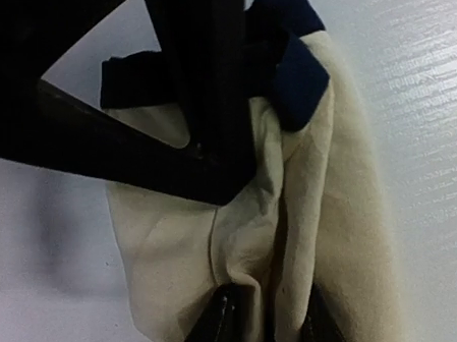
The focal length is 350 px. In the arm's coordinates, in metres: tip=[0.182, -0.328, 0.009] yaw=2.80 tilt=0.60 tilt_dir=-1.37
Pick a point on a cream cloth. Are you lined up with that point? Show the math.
Cream cloth: at (306, 222)
Spot straight below the gripper: (265, 301)
Error right in the picture ≈ 0.013 m
Error up in the picture ≈ 0.027 m
Picture right, in the arm's axes = (cos(yaw), sin(yaw)) = (cos(2.80), sin(2.80)) = (-0.942, 0.335)
Picture up, in the arm's axes = (-sin(yaw), cos(yaw)) = (-0.335, -0.942)
Move = error right · picture right + error up · picture up = 0.013 · (-0.942, 0.335) + 0.027 · (-0.335, -0.942) = (-0.021, -0.021) m
New position = tip + move = (0.182, -0.328) + (-0.021, -0.021) = (0.161, -0.349) m
Distance to move = √((-0.021)² + (-0.021)²) = 0.030 m
Lined up (within 0.02 m)? 0.030 ≥ 0.02, so no
